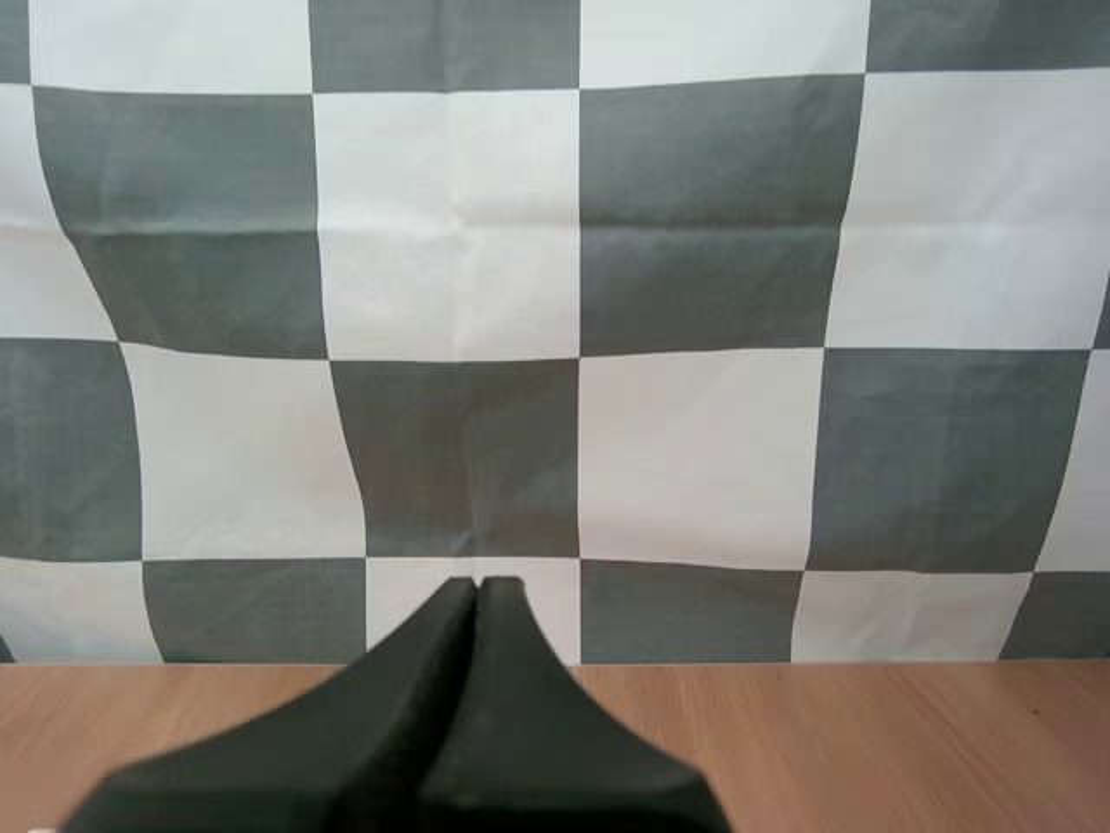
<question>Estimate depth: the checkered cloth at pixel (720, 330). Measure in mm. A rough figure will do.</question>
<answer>413mm</answer>
